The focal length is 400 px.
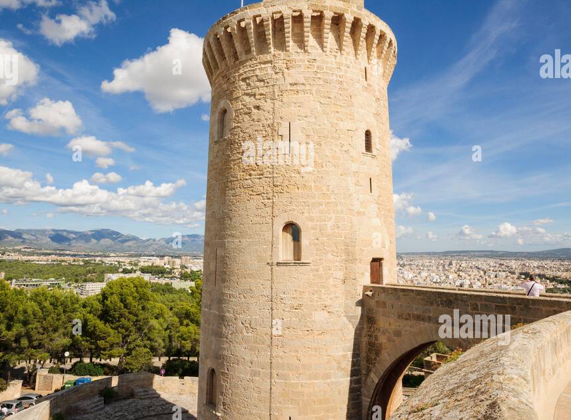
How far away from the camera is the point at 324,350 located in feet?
36.8

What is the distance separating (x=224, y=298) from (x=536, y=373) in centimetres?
864

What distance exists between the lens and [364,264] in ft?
39.2

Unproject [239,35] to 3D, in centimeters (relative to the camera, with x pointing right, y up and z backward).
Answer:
(-144, 549, -1228)

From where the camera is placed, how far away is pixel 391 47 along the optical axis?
13575 mm

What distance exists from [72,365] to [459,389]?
4807 centimetres

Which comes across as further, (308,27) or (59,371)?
(59,371)

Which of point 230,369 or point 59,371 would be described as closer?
point 230,369

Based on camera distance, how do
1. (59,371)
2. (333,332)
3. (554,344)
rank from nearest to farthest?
(554,344) → (333,332) → (59,371)

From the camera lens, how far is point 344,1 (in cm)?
1318

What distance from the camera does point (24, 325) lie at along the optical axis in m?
37.3

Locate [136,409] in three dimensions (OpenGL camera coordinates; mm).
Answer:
(-10060, -13385, -27979)

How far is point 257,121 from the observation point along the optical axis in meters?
12.0

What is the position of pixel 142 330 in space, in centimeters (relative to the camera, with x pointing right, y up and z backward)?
(-1297, -1080, -3714)

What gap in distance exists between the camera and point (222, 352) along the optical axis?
1183 cm

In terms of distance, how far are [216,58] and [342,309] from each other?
9.00 metres

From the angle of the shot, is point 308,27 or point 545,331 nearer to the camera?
point 545,331

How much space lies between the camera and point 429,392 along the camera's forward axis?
450cm

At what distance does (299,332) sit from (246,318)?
1.51 metres

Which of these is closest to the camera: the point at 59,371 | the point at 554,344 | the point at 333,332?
the point at 554,344

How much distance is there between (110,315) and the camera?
3630 centimetres

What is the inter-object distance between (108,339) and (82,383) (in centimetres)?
586

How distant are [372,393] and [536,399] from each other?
24.7 feet
